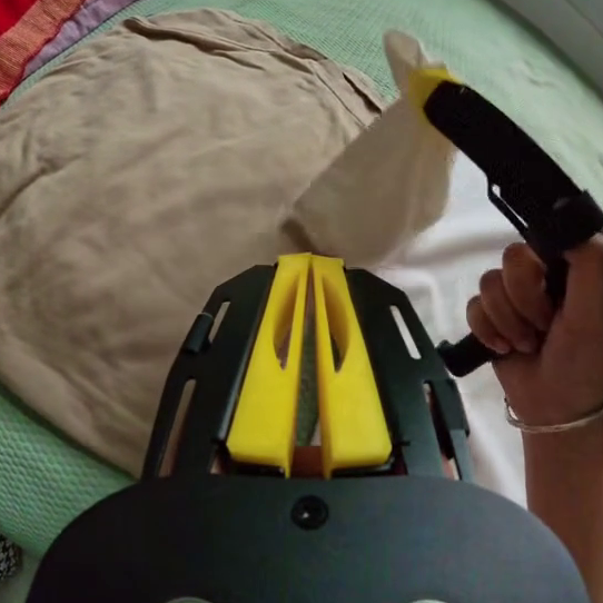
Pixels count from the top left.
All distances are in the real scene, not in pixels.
As the crow flies, the spot at x=111, y=354 to the spot at x=176, y=307 is 2.1 inches.
The spot at x=111, y=354 is at a depth of 7.0 inches.
The picture puts the spot at x=119, y=80 at a depth of 7.2 inches.
The camera is separated from the spot at x=88, y=111 by 6.8 inches.
